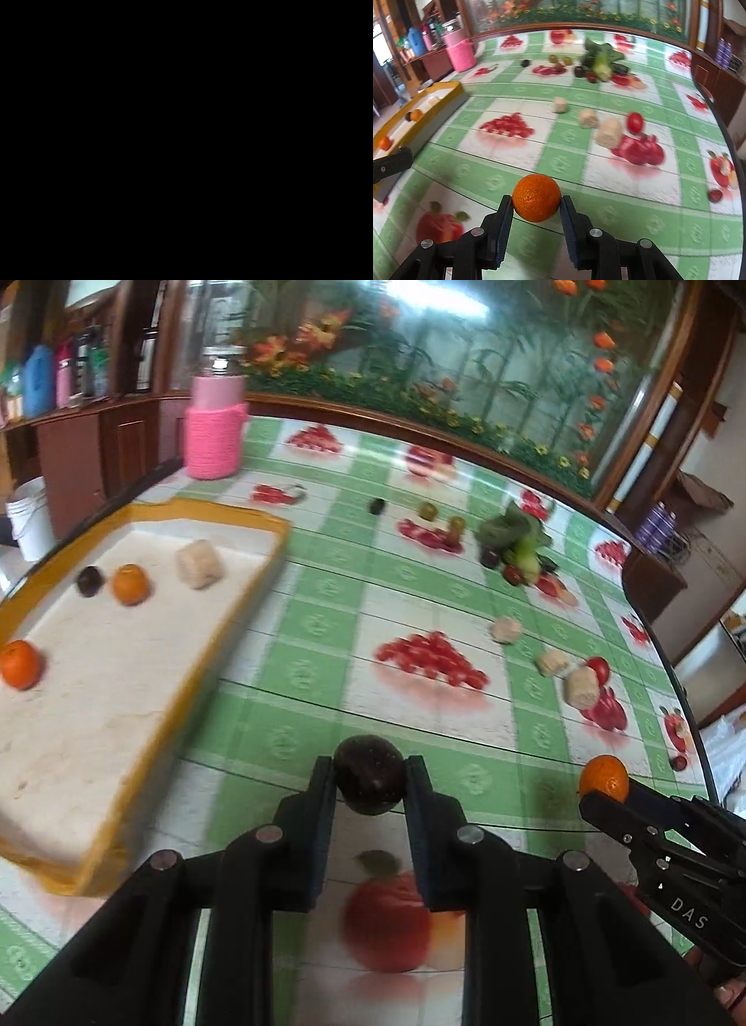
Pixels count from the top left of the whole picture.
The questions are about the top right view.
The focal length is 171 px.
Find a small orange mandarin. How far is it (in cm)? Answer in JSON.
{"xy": [537, 202], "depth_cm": 10.5}
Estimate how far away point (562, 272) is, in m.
0.13
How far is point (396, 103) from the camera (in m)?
2.51
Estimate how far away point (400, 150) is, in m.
0.14
